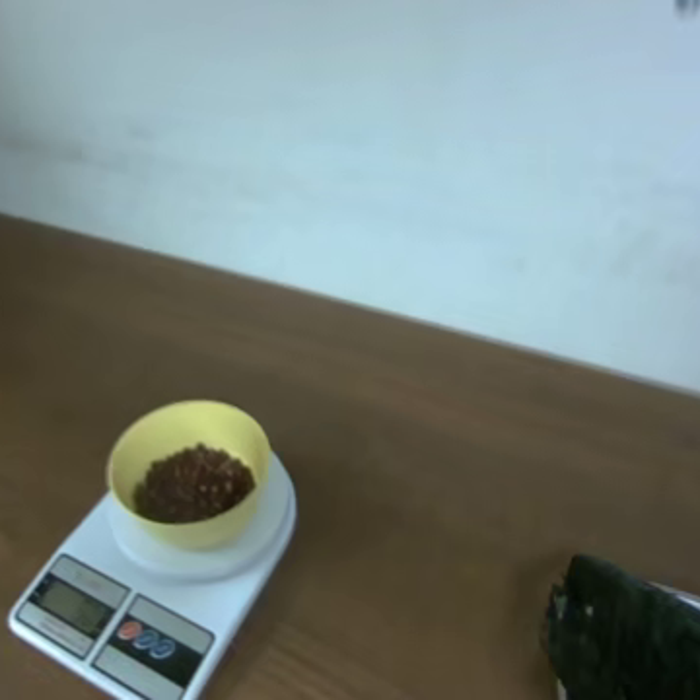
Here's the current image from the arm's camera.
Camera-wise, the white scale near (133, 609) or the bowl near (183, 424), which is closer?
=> The white scale is closer to the camera.
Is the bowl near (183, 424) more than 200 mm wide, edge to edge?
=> nope
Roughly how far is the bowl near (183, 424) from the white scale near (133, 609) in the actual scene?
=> Somewhere around 145 mm.
